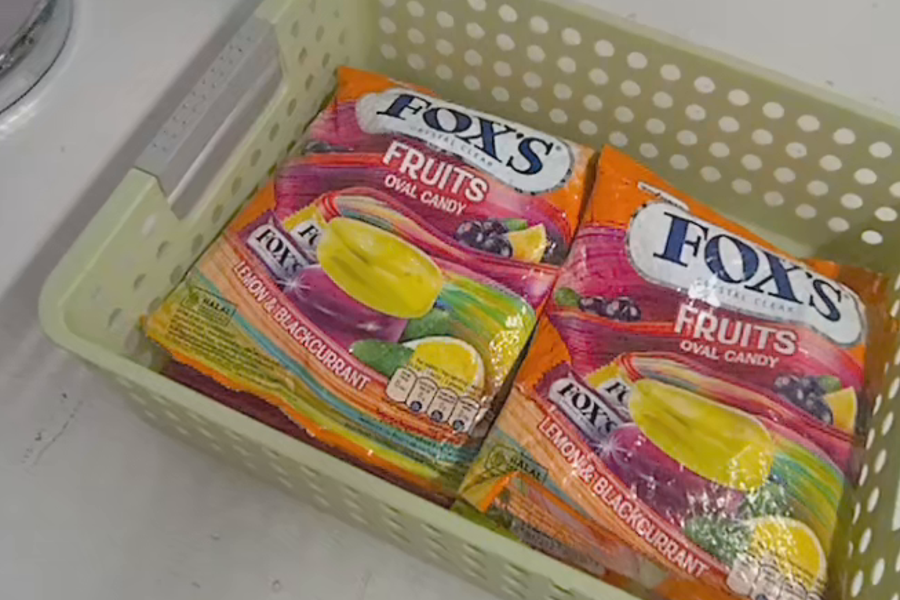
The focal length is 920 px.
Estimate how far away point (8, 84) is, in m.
0.441
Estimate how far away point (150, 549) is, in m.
0.341
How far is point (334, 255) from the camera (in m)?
0.355
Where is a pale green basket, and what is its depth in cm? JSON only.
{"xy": [860, 186], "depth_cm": 38.0}
